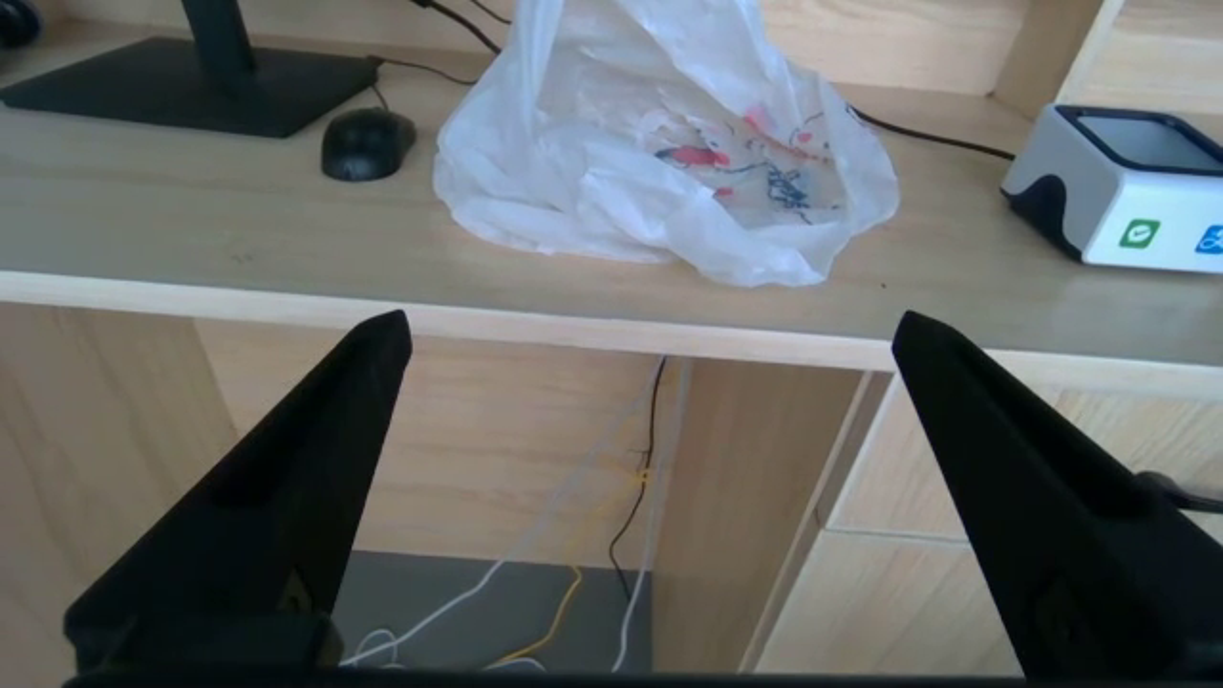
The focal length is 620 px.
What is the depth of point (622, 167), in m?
0.28
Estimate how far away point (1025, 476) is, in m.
0.09
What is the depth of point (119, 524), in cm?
80.3
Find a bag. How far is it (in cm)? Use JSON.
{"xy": [667, 132], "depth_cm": 49.9}
